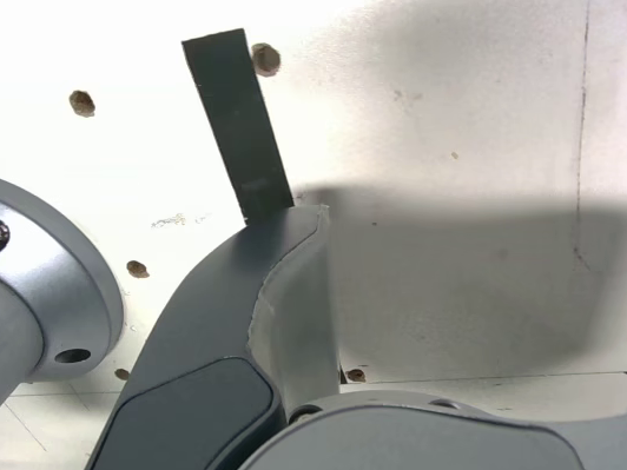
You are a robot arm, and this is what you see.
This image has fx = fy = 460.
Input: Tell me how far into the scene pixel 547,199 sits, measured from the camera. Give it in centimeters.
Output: 14.6
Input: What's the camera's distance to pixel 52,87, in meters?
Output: 0.152
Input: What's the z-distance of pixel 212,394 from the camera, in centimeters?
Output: 7.0
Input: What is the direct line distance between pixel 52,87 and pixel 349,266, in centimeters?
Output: 11.7
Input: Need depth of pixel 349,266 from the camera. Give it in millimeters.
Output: 171
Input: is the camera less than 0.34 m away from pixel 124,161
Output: Yes
